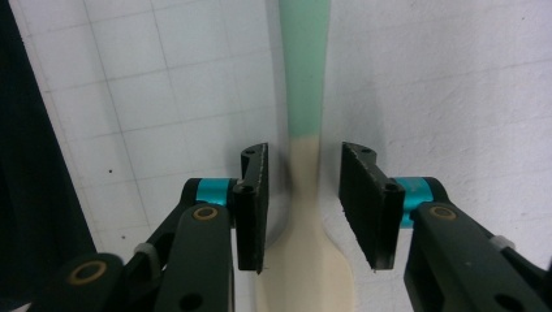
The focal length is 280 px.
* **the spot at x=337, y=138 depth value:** 0.11 m
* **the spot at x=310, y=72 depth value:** 0.10 m
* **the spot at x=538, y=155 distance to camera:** 0.10 m
